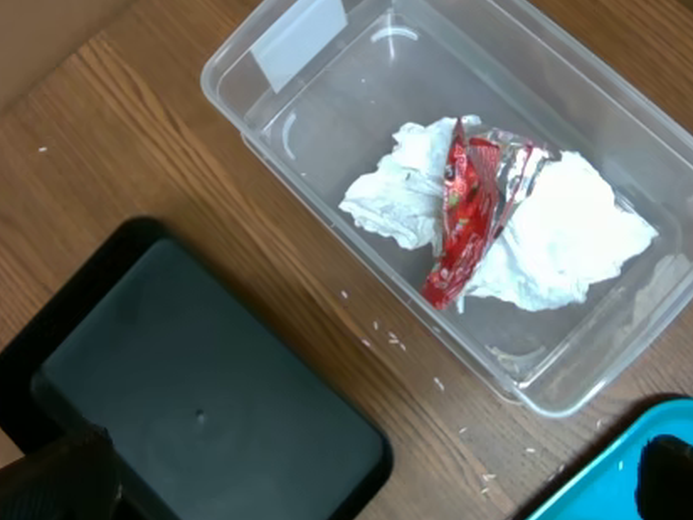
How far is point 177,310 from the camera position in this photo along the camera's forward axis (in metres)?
0.44

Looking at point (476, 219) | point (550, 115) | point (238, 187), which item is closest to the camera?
point (476, 219)

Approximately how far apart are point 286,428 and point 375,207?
7.15 inches

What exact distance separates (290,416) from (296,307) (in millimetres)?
84

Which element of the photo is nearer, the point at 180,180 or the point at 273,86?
the point at 273,86

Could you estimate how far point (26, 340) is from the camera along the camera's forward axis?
1.434 feet

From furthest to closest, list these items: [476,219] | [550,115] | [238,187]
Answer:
[238,187], [550,115], [476,219]

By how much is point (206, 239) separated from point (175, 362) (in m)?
0.10

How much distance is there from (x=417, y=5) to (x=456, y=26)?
0.128ft

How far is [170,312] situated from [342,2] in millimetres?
275

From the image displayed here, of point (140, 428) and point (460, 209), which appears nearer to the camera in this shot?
point (460, 209)

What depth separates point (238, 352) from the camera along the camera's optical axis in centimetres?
43.2

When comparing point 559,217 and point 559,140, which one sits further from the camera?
point 559,140

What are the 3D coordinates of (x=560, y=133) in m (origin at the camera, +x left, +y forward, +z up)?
(-0.170, 0.424, 0.100)

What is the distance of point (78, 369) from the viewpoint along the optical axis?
0.45m

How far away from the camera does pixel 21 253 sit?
0.47 metres

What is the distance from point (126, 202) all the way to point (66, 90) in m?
0.12

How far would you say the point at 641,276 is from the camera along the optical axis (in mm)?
400

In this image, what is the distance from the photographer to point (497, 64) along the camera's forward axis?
0.43 m

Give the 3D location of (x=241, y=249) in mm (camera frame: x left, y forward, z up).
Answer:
(84, 449, 8)

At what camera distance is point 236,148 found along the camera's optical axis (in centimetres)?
46.5

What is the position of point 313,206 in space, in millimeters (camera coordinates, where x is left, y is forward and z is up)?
(25, 426, 41)

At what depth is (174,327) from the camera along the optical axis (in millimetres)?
442
